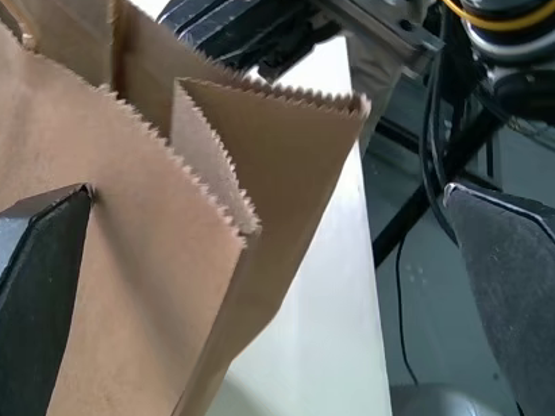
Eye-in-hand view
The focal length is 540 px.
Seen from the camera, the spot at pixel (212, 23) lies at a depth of 0.157 m.
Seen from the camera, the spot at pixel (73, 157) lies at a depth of 0.100 m.
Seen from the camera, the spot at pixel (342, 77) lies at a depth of 0.444 m.
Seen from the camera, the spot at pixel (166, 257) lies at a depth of 0.097 m.
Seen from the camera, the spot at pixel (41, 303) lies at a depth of 0.074 m.
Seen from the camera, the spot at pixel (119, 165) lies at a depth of 0.096 m.
